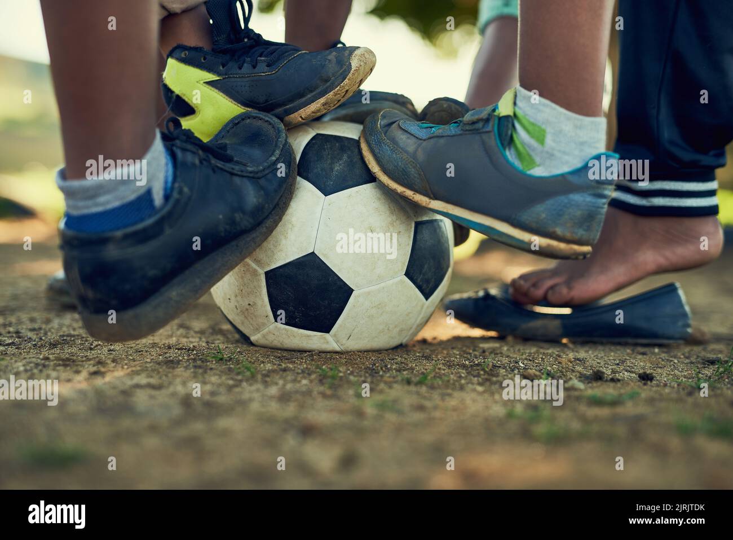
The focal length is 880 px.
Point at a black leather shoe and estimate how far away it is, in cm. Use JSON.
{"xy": [185, 229], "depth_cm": 71.0}
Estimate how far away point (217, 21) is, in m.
0.887
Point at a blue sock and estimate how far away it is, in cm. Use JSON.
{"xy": [118, 192], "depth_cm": 67.7}
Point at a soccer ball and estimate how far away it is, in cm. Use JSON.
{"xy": [341, 258], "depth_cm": 82.2}
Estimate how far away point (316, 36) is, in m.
0.958
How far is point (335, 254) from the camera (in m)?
0.821
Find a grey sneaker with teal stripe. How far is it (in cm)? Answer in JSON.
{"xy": [490, 179], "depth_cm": 76.4}
